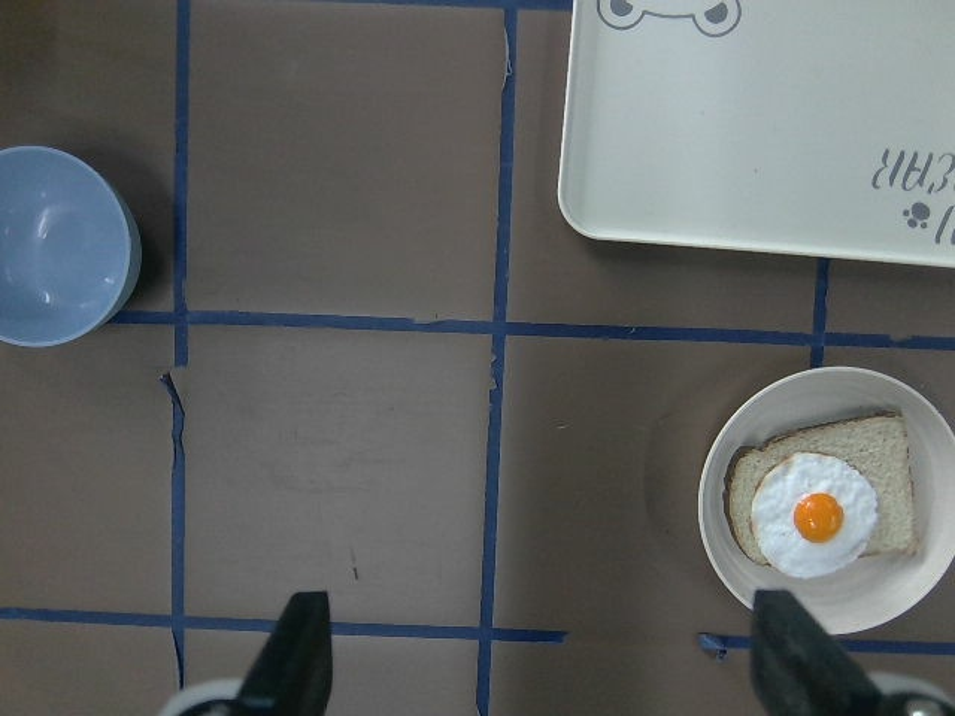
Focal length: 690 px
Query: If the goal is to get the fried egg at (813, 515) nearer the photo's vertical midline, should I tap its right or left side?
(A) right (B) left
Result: A
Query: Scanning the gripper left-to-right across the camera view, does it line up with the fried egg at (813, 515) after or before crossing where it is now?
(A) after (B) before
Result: A
